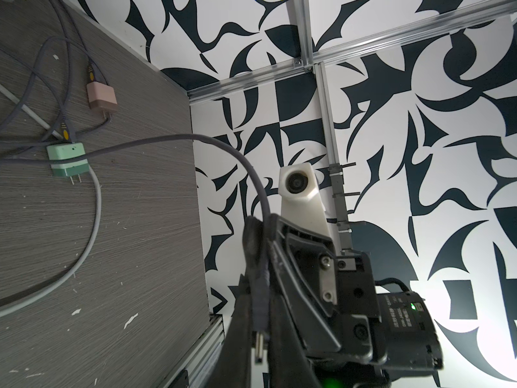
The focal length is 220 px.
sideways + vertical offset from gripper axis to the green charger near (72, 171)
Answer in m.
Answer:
Move 0.285 meters to the left and 0.043 meters down.
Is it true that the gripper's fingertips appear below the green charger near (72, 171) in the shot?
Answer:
Yes.
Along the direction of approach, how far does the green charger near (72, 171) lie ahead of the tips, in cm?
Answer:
24.8 centimeters ahead.
